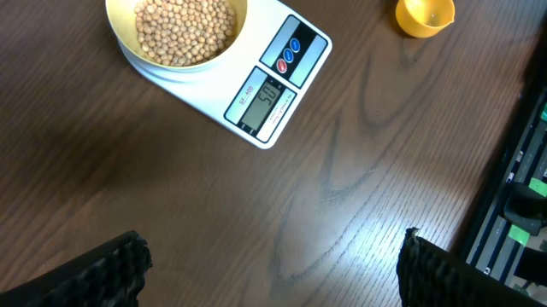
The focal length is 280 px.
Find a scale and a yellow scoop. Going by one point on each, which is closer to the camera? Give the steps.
Scale: pixel (245, 89), depth ≈ 29.8 cm
Yellow scoop: pixel (424, 16), depth ≈ 33.8 cm
Depths: 29.8 < 33.8
Answer: scale
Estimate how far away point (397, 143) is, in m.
0.334
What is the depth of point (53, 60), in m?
0.301
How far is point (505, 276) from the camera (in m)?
0.312
